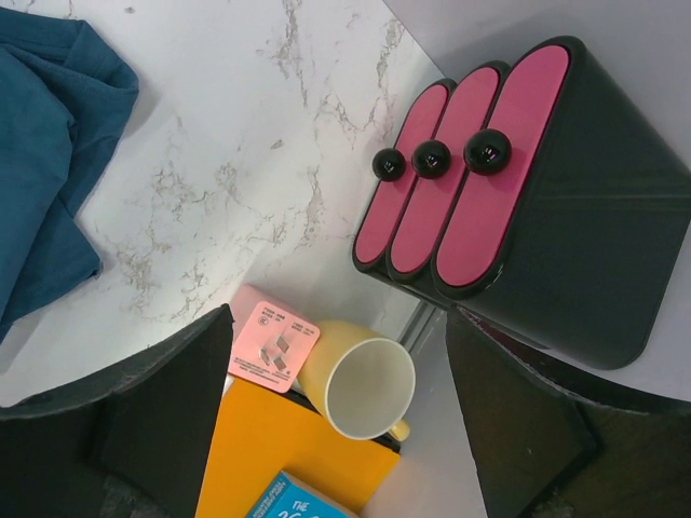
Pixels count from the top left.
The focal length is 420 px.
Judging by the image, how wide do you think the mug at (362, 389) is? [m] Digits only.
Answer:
0.091
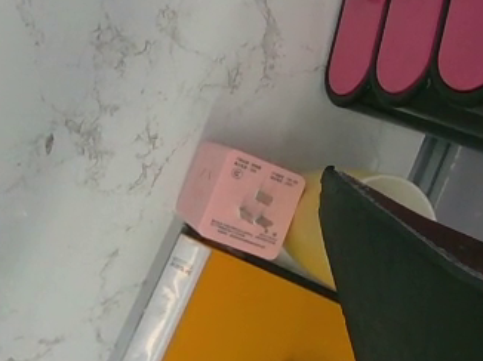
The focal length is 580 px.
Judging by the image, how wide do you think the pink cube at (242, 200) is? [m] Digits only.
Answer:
0.081
